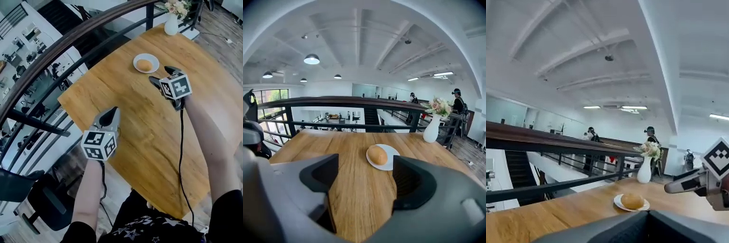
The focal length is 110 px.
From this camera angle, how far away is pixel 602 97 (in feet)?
19.721

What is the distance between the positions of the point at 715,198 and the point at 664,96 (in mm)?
2086

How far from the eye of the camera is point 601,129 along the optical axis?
20.805ft

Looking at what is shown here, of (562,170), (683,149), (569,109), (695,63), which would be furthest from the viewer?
(569,109)

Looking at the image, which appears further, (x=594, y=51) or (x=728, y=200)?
(x=594, y=51)

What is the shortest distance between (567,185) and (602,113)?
6110 mm

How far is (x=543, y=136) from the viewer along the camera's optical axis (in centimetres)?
43.1

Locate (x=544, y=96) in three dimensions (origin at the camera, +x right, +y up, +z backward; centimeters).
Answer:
(-308.8, 130.1, -583.9)

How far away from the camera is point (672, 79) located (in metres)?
2.133

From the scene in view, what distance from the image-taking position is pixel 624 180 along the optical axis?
0.751m

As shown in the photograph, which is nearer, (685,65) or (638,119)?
(685,65)

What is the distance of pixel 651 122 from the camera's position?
5047 mm

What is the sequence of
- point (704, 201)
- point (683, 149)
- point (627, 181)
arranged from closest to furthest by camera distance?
point (704, 201)
point (627, 181)
point (683, 149)

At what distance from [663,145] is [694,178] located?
4.875 metres

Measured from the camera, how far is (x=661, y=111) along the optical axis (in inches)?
193.46

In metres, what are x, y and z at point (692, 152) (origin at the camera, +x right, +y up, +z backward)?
(3.440, -1.162, -3.694)

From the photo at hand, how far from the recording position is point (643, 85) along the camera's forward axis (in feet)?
12.811

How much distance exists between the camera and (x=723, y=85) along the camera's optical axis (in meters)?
2.161

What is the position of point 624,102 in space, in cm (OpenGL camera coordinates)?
(75.3, 90.2, -546.3)

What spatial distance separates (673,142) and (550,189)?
4936mm

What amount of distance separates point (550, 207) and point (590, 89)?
555.3cm

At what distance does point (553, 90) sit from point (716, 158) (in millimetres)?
6943
